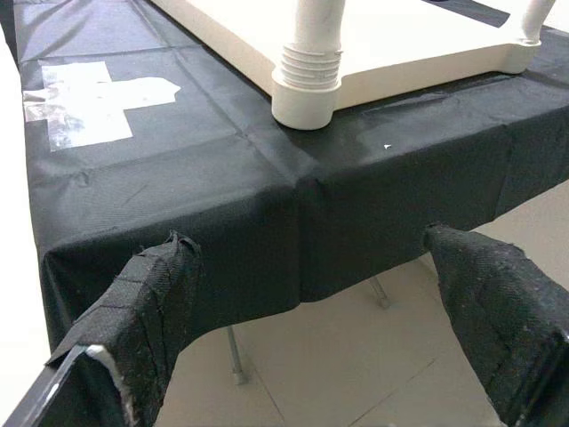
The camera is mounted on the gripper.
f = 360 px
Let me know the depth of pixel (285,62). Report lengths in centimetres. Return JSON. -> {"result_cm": 28.2}
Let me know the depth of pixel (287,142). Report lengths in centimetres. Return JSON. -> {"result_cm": 29.3}
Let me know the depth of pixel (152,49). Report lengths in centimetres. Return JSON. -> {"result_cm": 39.5}
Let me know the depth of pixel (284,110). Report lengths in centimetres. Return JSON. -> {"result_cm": 30.2}
